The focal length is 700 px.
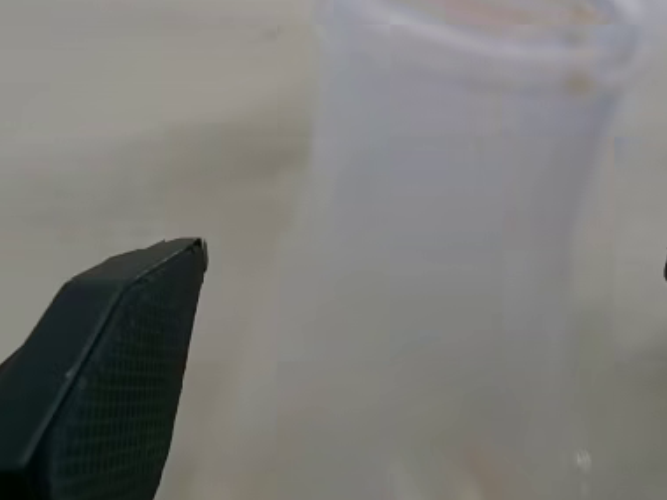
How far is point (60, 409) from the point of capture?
0.06 metres

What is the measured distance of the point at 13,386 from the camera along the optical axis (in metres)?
0.06

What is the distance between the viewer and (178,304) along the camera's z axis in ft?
0.30

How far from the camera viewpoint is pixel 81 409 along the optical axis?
0.210 feet

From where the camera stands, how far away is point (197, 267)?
103 millimetres

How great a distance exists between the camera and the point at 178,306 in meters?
0.09

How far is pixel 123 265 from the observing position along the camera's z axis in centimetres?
8.5

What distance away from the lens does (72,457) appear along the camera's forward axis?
0.06 m
